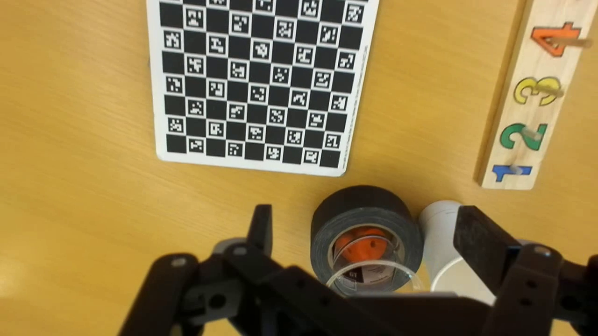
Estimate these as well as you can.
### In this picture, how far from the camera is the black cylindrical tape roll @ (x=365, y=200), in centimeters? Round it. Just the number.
35

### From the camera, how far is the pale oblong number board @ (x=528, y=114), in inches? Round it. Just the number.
13

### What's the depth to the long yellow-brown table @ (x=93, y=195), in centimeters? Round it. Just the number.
41

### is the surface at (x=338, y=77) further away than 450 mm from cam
no

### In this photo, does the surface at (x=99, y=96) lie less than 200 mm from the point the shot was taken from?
no

